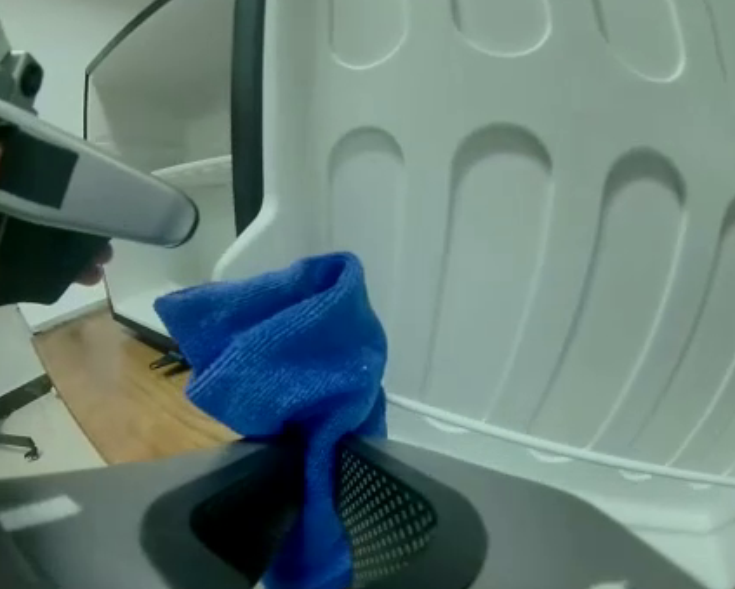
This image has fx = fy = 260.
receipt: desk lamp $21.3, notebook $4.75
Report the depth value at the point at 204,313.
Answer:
~0.071 metres.
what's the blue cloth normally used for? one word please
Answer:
cleaning
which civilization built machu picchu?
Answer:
the inca built machu picchu.
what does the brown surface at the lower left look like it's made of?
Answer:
it looks like wood.
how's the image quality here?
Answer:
a bit soft, with a greenish tint
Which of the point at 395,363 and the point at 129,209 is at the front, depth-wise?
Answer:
The point at 129,209.
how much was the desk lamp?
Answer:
the desk lamp was $21.3.
